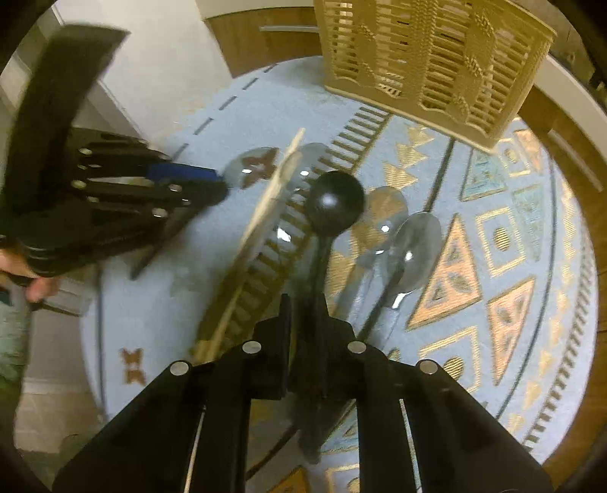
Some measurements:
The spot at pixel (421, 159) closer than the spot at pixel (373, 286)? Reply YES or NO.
NO
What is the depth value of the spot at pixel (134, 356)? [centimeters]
14.0
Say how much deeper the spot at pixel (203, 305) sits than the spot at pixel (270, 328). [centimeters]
5.4
